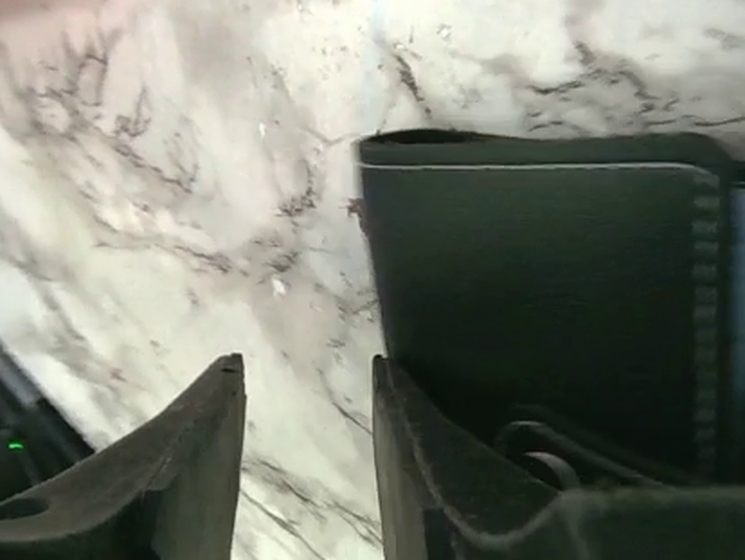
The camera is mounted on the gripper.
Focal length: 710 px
From the fingertips, the distance to the card holder @ column 556, row 274 comes to 0.063 metres.
